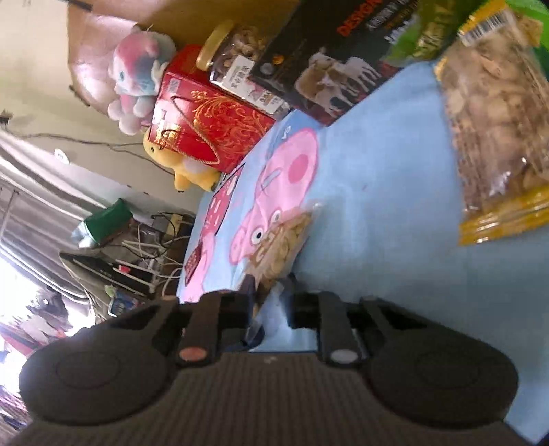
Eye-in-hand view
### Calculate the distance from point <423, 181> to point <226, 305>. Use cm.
10.2cm

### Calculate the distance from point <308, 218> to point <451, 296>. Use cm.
10.4cm

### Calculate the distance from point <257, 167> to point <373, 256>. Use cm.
25.6cm

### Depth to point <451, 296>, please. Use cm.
7.3cm

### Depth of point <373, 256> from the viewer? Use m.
0.117m

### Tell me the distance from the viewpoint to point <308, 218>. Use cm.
16.3cm

